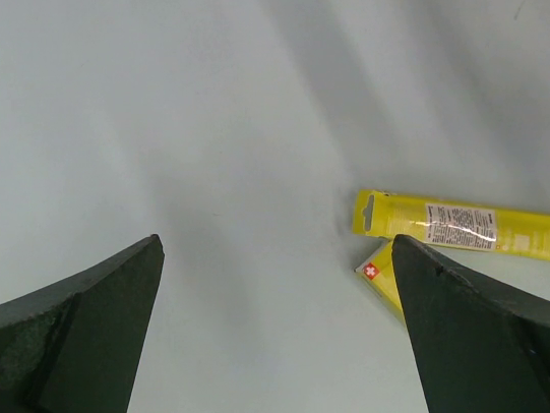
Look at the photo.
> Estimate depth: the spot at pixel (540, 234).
It's roughly 11.8 inches from the lens.
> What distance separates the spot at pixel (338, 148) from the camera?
About 13.6 inches.
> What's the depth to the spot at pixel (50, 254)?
Maybe 13.3 inches.
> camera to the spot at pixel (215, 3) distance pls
Roughly 14.3 inches.
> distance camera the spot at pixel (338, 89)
The depth is 13.9 inches.
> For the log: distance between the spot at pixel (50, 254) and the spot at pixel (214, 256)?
Approximately 5.5 inches.
